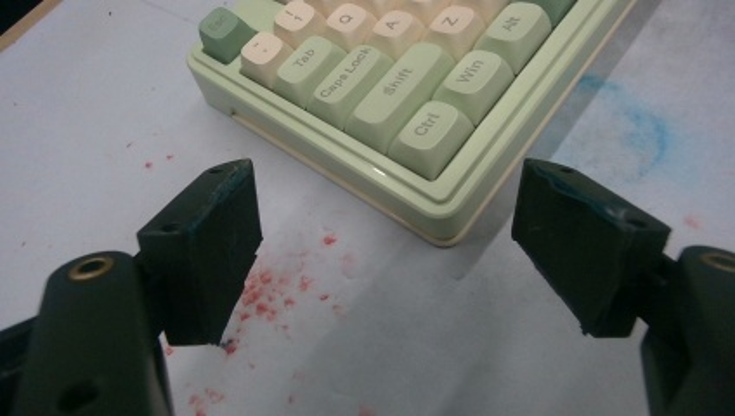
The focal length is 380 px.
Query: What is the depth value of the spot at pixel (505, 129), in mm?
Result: 116 millimeters
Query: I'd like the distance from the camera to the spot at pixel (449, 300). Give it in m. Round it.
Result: 0.12 meters
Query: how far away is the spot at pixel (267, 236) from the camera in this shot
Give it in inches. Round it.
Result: 6 inches
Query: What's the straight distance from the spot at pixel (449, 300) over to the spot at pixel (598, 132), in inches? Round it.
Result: 3 inches
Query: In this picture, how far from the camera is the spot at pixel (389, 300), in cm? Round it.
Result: 12 centimeters
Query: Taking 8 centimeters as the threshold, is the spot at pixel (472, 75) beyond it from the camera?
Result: yes
